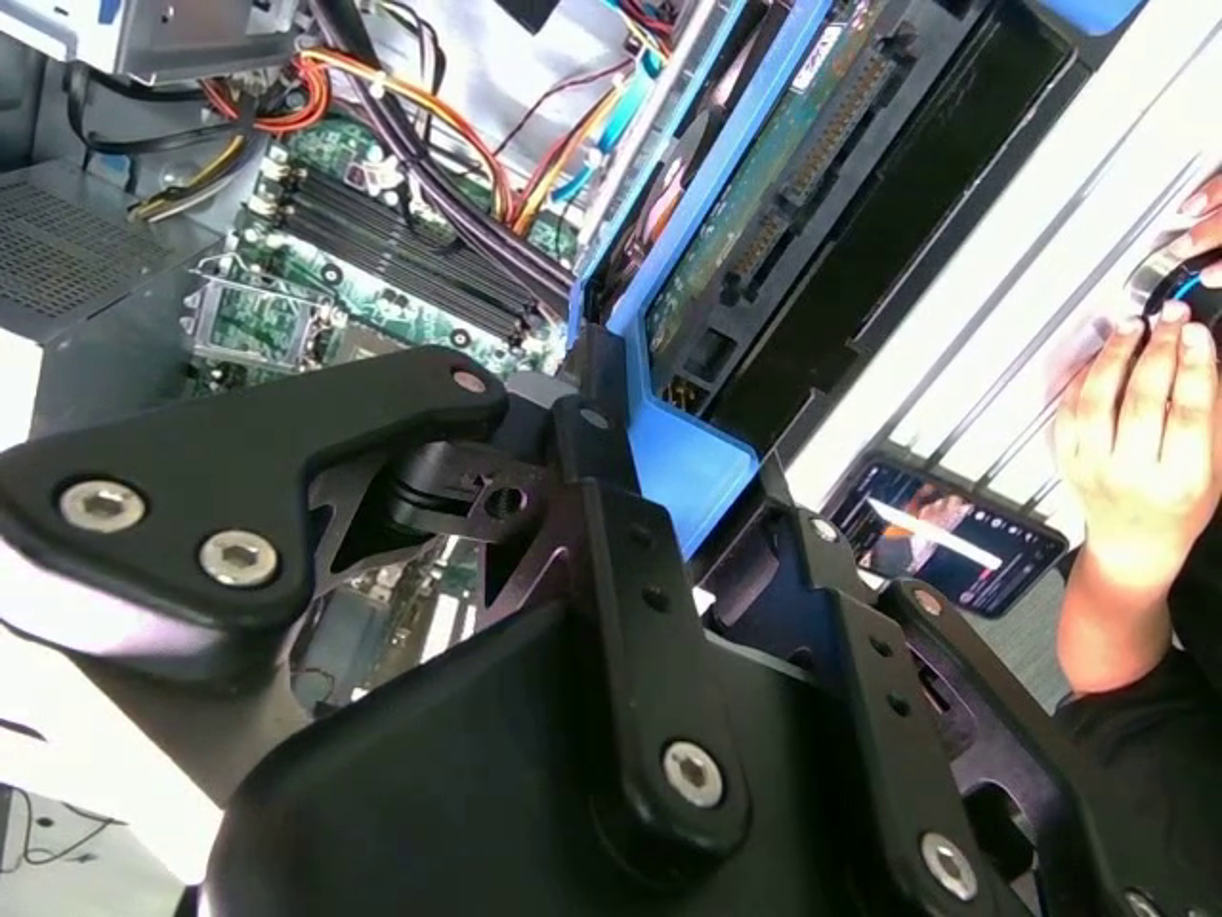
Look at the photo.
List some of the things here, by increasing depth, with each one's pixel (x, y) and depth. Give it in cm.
colored wire bundle: [379, 81], 27.7 cm
colored wire bundle: [310, 77], 31.6 cm
colored wire bundle: [556, 159], 32.0 cm
colored wire bundle: [241, 149], 36.1 cm
green circuit board: [277, 304], 41.0 cm
black smartphone: [898, 520], 48.6 cm

